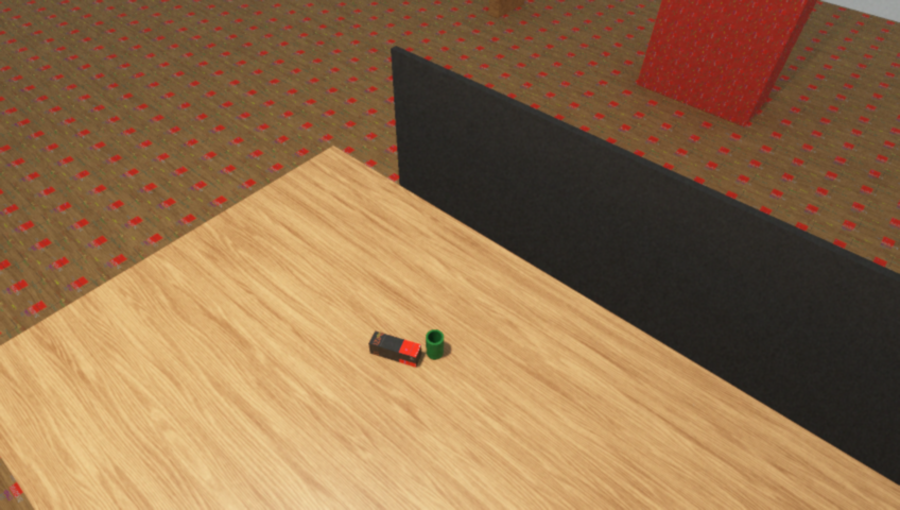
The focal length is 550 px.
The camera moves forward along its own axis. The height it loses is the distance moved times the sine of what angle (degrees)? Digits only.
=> 48
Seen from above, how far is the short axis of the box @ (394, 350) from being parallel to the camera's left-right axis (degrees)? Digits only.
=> 73
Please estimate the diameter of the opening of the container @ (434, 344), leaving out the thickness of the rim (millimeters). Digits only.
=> 24
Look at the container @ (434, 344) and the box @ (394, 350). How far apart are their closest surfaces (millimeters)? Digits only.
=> 7
